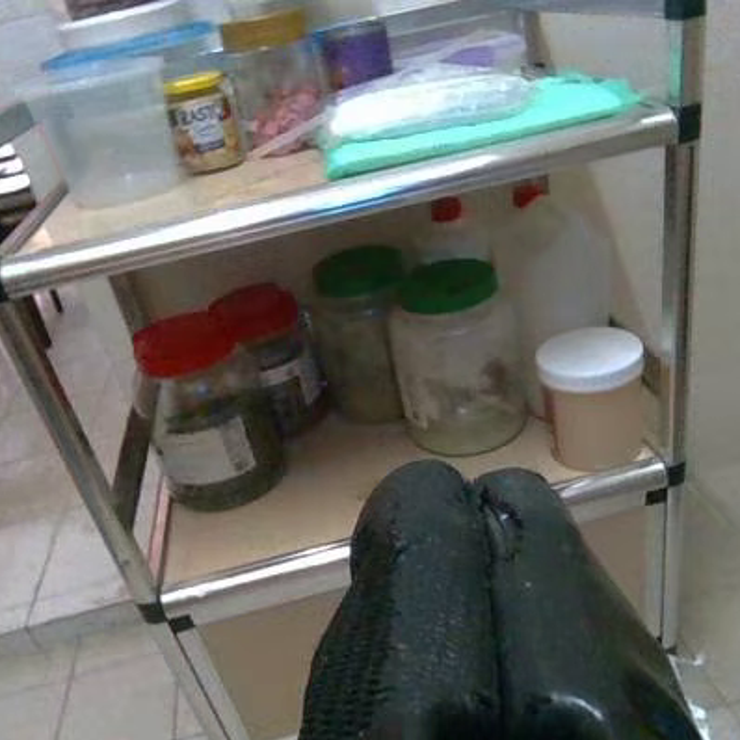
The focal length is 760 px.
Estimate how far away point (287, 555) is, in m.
0.759
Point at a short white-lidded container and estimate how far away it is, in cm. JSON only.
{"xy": [597, 395], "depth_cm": 74.2}
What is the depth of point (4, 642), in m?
1.129
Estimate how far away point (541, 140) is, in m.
0.597
